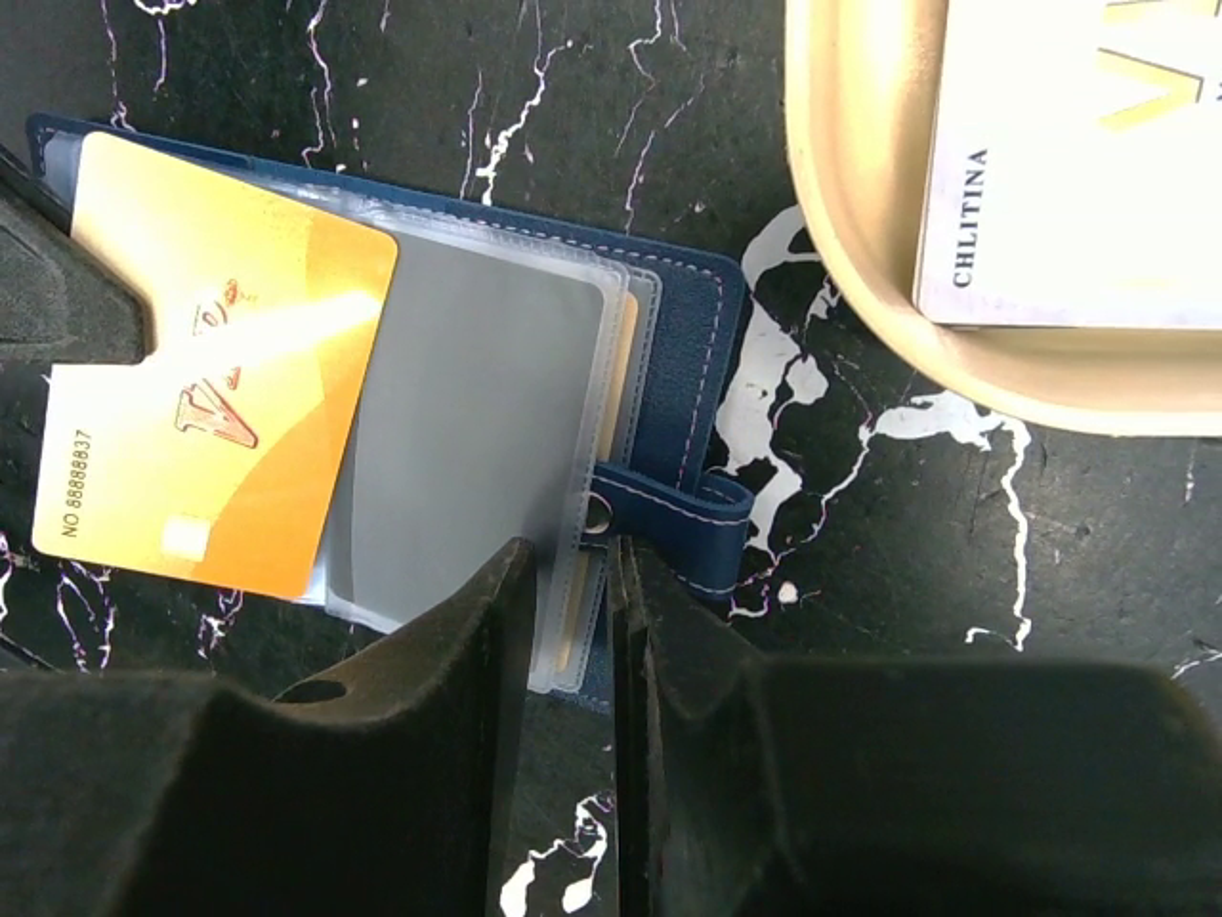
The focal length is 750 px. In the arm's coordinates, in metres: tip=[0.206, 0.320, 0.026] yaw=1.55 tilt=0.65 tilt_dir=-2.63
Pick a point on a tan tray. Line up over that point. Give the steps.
Tan tray: pixel (863, 58)
Spot straight below the gripper: (574, 547)
Offset right in the image ≈ 0.046 m
Offset up in the image ≈ 0.086 m
Image right, in the arm's axes = (cos(yaw), sin(yaw)) = (cos(1.55), sin(1.55)) = (0.021, 1.000)
Image up, in the arm's axes = (-sin(yaw), cos(yaw)) = (-1.000, 0.021)
Move = offset right * image right + offset up * image up = 0.046 * (0.021, 1.000) + 0.086 * (-1.000, 0.021) = (-0.085, 0.048) m
New position = tip + move = (0.206, 0.320) + (-0.085, 0.048) = (0.121, 0.368) m
Distance to move = sqrt((-0.085)^2 + 0.048^2) = 0.098 m
Lined up before moving (within 0.02 m)? 0.098 >= 0.02, so no
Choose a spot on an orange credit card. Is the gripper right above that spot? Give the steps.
Orange credit card: pixel (193, 459)
Spot straight below the gripper: (574, 547)
Offset right in the image ≈ -0.074 m
Offset up in the image ≈ 0.015 m
Image right, in the arm's axes = (cos(yaw), sin(yaw)) = (cos(1.55), sin(1.55)) = (0.021, 1.000)
Image up, in the arm's axes = (-sin(yaw), cos(yaw)) = (-1.000, 0.021)
Move = offset right * image right + offset up * image up = -0.074 * (0.021, 1.000) + 0.015 * (-1.000, 0.021) = (-0.017, -0.074) m
New position = tip + move = (0.206, 0.320) + (-0.017, -0.074) = (0.189, 0.246) m
Distance to move = sqrt((-0.017)^2 + (-0.074)^2) = 0.076 m
Lined up (within 0.02 m)? 0.076 >= 0.02, so no
